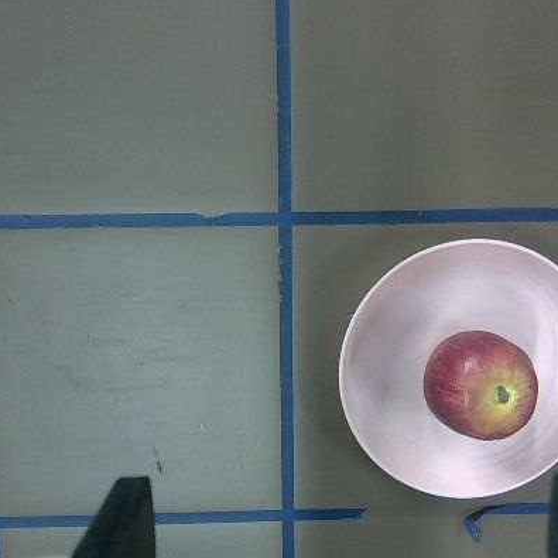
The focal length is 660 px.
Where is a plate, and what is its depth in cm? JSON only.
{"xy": [389, 404], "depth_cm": 50.8}
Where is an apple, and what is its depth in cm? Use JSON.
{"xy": [483, 386], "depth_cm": 43.8}
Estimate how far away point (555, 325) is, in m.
0.497
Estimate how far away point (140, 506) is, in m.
0.133
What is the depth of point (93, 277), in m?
0.491
